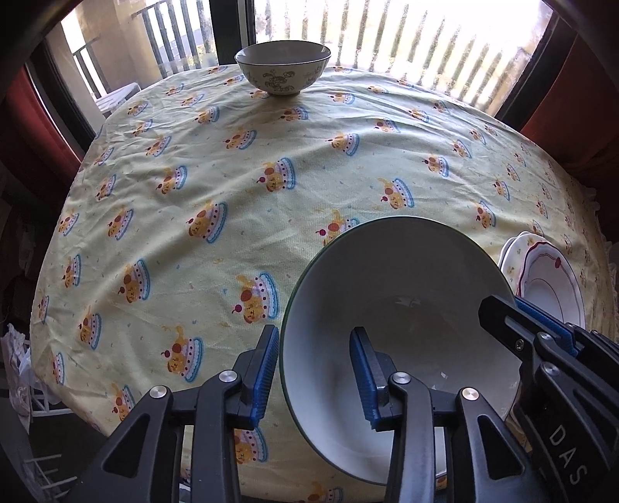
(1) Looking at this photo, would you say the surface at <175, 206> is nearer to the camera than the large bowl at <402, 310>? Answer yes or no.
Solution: no
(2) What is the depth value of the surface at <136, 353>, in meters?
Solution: About 0.153 m.
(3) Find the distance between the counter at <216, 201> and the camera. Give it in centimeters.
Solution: Its depth is about 19.1 cm.
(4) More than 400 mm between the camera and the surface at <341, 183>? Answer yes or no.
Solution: no
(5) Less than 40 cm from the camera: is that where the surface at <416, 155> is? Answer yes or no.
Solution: yes
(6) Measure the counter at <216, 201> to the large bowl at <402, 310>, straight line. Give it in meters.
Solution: Close to 0.171 m.
